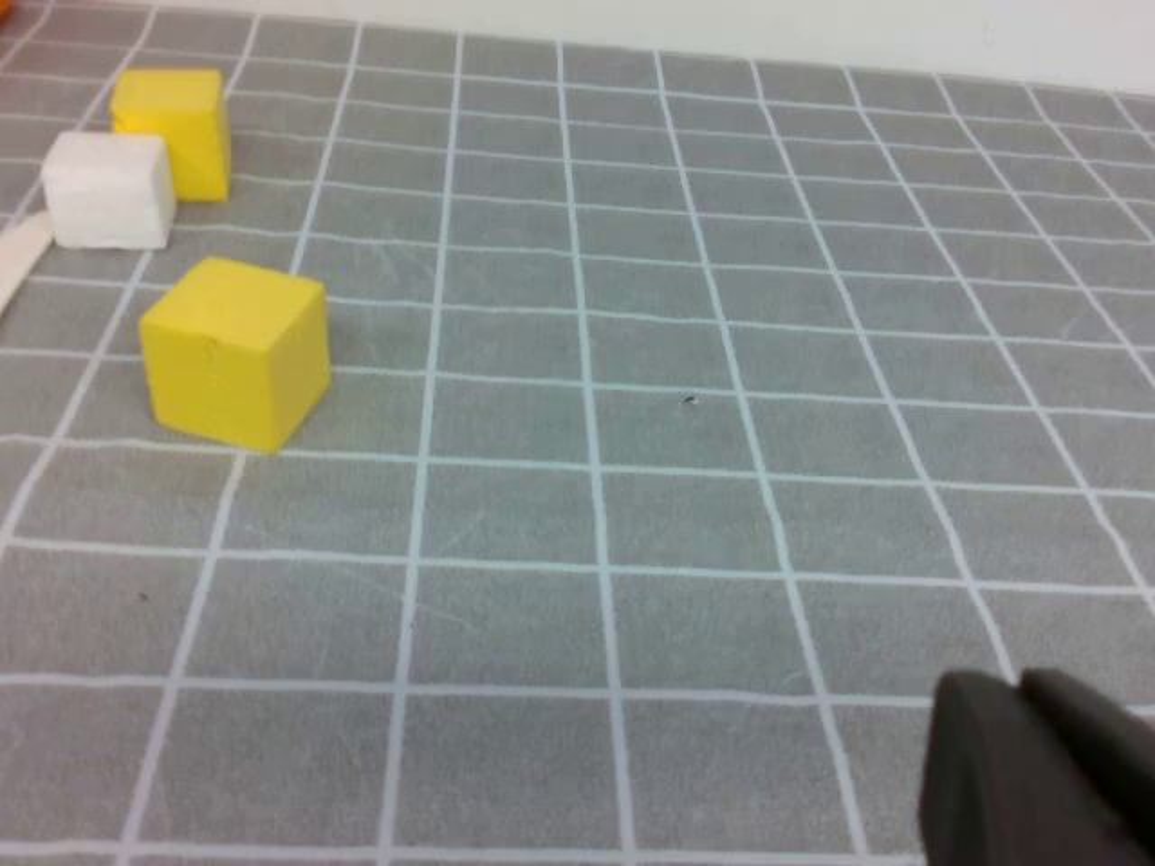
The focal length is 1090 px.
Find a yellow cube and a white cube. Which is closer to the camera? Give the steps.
Yellow cube: at (235, 341), depth: about 27.9 cm
White cube: at (110, 197), depth: about 35.7 cm
Comparison: 27.9 < 35.7
Closer: yellow cube
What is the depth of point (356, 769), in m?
0.23
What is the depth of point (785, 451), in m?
0.32
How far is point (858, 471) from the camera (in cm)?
32.1
